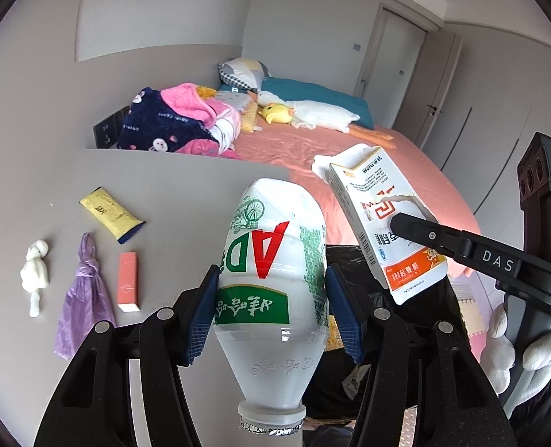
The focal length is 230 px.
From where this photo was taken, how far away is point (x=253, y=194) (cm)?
12.7 centimeters
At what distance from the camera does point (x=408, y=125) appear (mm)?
2533 millimeters
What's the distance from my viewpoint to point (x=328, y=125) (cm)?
148.7 centimeters
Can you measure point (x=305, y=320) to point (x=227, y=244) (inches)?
2.2 inches
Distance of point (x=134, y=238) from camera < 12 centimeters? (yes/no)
no
